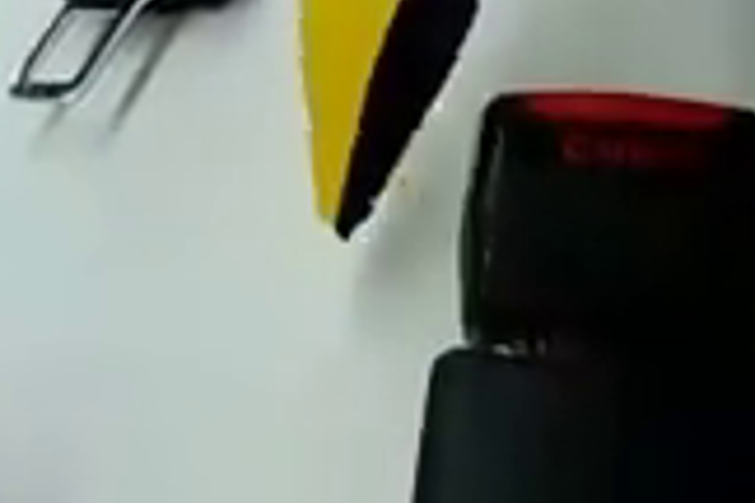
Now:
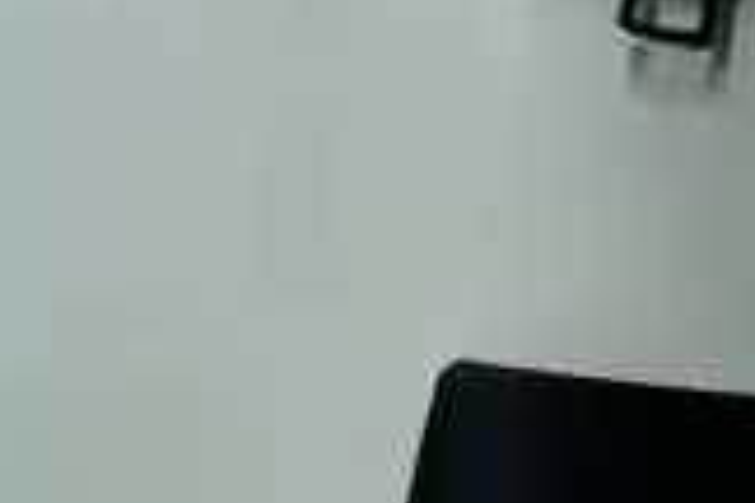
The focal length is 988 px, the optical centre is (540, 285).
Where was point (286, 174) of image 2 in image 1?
out of view
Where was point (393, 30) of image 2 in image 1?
out of view
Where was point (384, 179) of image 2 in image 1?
out of view
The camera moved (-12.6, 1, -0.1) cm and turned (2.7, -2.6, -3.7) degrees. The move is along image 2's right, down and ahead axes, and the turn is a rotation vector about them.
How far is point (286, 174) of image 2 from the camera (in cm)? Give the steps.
In image 1: out of view, so can't triangulate
Depth ~ 19.6 cm
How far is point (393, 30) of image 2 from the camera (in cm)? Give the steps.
In image 1: out of view, so can't triangulate
Depth ~ 22.5 cm
